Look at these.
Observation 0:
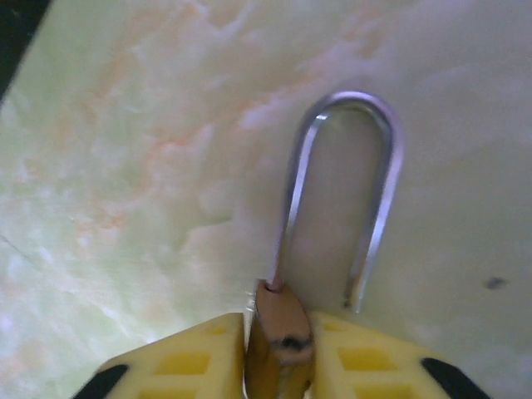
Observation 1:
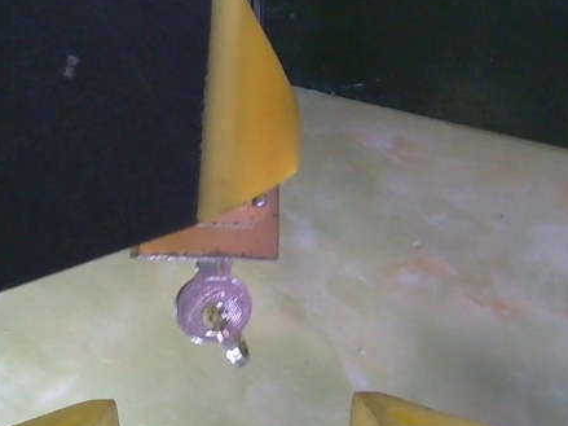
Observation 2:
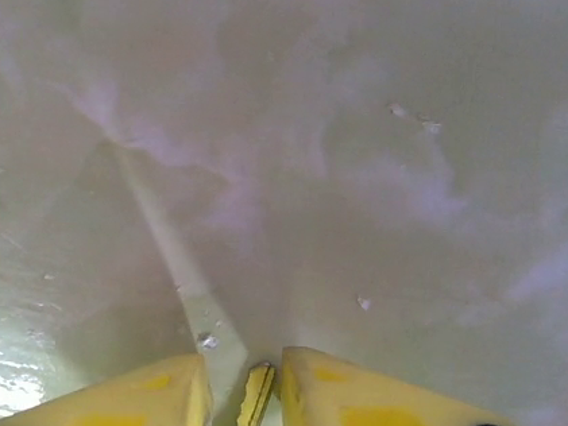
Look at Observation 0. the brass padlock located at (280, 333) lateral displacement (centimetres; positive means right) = 0.1
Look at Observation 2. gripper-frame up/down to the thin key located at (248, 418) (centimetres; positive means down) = 0.7
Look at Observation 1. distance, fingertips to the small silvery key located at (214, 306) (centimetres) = 2.6
